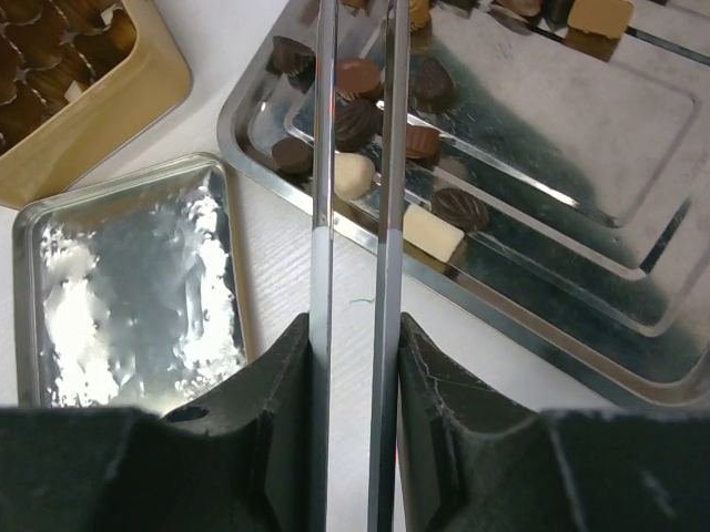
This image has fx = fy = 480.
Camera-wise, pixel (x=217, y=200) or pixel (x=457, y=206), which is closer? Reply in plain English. Looks like pixel (x=457, y=206).
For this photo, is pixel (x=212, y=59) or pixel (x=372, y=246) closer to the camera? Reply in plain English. Pixel (x=372, y=246) is in front.
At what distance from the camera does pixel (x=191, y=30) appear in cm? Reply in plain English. That's 36.4 centimetres.
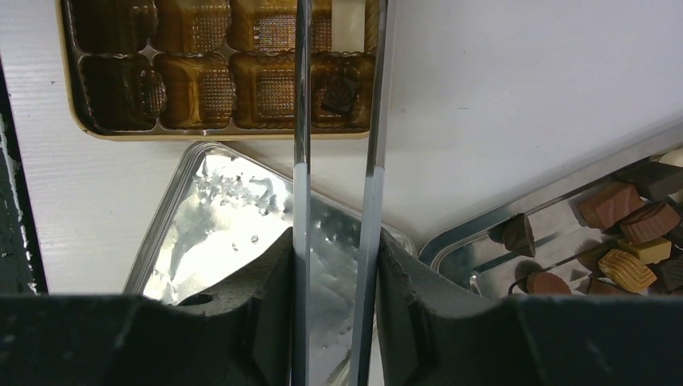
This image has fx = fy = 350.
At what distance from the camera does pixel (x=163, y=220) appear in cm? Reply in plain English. That's 26.0 centimetres.
